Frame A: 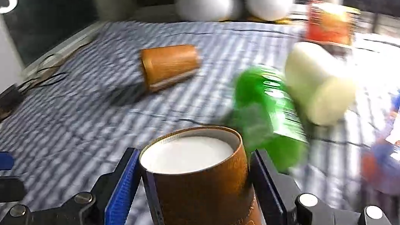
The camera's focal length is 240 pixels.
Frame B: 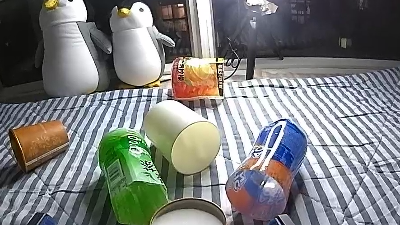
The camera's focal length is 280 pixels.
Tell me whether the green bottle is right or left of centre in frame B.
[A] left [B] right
[A] left
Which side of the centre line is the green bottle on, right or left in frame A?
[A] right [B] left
[A] right
